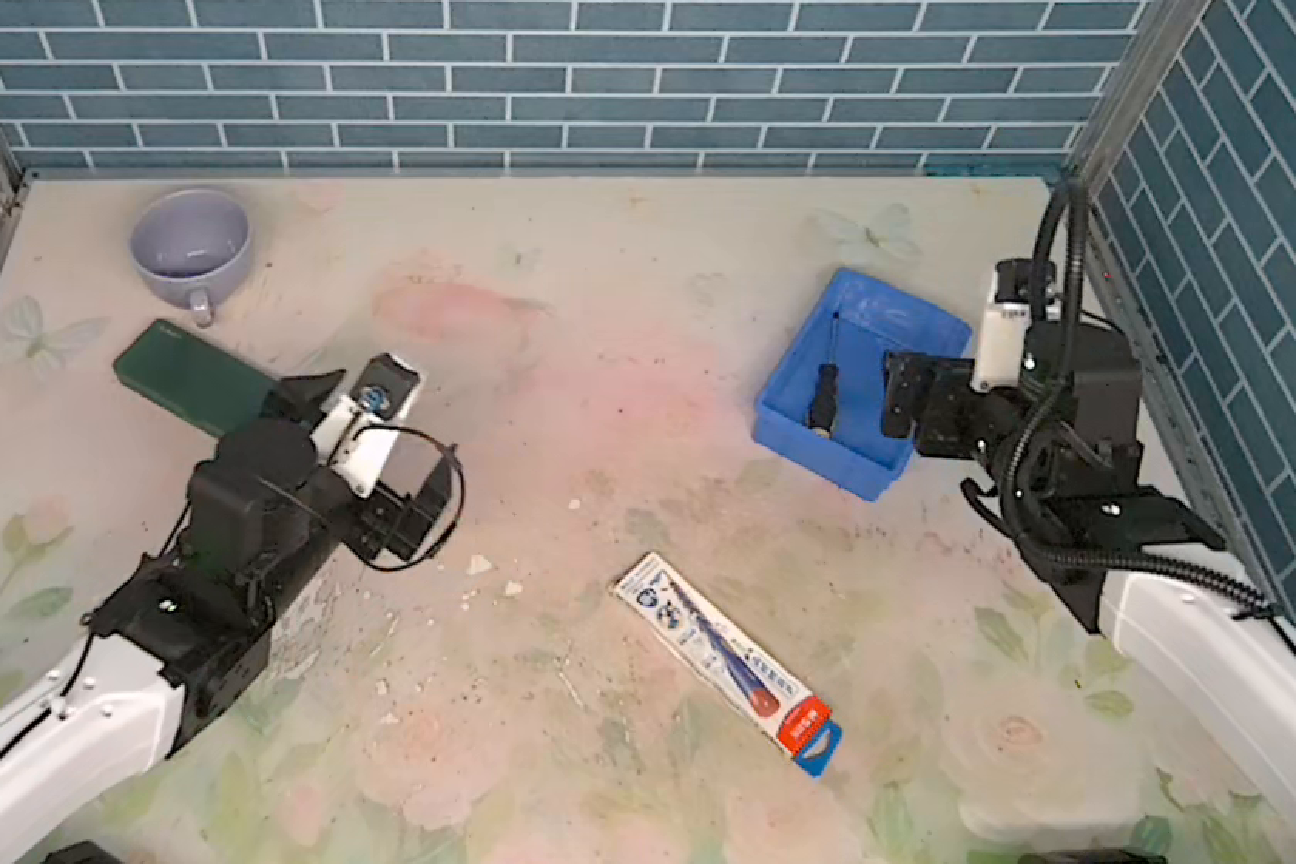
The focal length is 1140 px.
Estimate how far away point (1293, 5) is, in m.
0.95
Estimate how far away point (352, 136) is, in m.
1.24
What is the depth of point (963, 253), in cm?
118.5
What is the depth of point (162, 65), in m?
1.16
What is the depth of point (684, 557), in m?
0.95
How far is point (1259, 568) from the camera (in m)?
1.00
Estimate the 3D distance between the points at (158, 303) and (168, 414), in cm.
11.7
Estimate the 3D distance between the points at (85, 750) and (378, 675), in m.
0.38
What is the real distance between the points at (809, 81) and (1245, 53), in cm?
38.1
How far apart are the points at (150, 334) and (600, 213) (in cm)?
47.6
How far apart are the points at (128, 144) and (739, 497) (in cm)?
74.5
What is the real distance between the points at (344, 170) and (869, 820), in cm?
81.3
